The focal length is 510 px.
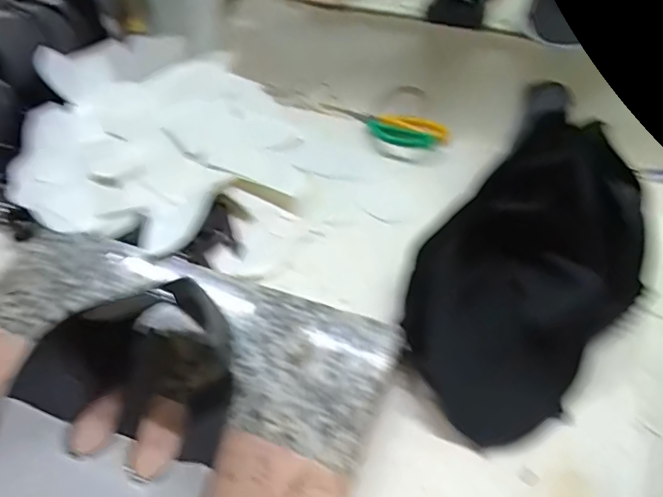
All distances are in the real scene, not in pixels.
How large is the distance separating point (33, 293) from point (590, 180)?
1.636 ft

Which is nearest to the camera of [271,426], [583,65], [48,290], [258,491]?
[258,491]

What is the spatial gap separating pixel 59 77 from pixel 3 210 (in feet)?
0.70

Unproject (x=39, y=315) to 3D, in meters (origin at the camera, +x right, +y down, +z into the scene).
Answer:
(-0.258, 0.059, 0.453)

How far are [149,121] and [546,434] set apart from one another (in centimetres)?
57.7

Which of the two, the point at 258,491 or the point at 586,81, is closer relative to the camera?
the point at 258,491

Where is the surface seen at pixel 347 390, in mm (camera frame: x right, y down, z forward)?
(12, 110, 395)

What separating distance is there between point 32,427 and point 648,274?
1.724ft

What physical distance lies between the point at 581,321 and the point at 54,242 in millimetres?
505

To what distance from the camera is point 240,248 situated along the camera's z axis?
0.53 m

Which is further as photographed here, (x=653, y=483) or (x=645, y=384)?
(x=645, y=384)

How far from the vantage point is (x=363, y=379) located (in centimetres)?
40.3

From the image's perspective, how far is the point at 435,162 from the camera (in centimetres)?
65.1

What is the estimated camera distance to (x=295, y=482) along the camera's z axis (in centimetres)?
34.7

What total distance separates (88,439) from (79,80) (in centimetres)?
51.6

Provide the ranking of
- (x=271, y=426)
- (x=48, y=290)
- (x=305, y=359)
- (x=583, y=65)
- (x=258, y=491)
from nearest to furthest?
(x=258, y=491)
(x=271, y=426)
(x=305, y=359)
(x=48, y=290)
(x=583, y=65)

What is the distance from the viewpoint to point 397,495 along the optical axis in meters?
0.36

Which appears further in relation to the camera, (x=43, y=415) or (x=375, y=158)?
(x=375, y=158)

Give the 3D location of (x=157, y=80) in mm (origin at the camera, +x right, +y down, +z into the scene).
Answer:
(-236, -228, 695)

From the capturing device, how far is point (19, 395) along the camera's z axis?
36.6 cm

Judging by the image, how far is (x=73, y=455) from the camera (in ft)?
1.20

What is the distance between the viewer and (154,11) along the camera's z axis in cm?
81.9

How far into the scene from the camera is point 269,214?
1.820 feet
